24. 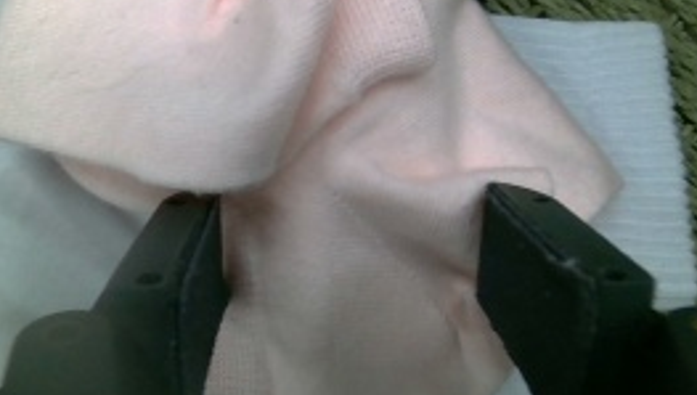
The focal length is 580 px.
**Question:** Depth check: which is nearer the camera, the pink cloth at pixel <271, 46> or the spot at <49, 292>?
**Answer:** Closer: the pink cloth at pixel <271, 46>

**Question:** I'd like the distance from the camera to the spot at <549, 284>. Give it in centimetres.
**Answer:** It's about 7.8 centimeters away.

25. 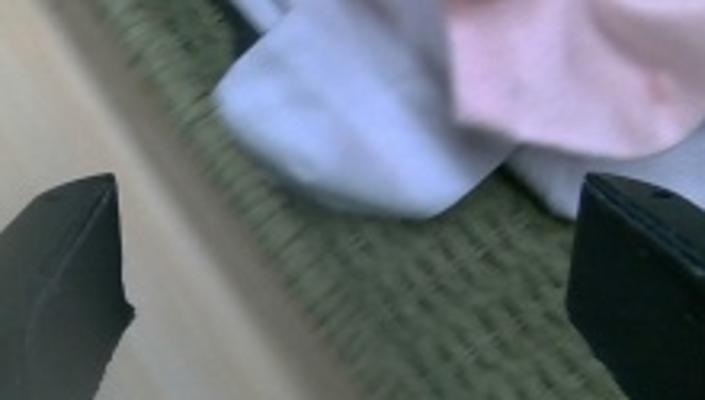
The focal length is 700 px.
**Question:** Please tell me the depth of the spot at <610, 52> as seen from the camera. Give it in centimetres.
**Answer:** 20.0 centimeters from the camera.

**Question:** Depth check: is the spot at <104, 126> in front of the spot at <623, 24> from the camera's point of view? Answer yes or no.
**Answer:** no

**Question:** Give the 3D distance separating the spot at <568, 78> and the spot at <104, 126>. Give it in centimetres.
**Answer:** Close to 16.0 centimeters.

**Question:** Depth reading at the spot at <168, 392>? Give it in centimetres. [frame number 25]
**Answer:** 23.9 centimeters.

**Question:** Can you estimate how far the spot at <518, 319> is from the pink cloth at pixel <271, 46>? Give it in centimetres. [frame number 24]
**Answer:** Just about 5.4 centimeters.

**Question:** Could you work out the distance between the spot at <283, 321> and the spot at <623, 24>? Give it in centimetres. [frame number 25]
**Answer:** Approximately 14.0 centimeters.

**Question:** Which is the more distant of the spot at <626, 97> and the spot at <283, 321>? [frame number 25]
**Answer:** The spot at <283, 321> is more distant.

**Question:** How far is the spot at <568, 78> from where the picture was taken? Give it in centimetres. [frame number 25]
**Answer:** The camera is 20.2 centimeters from the spot at <568, 78>.

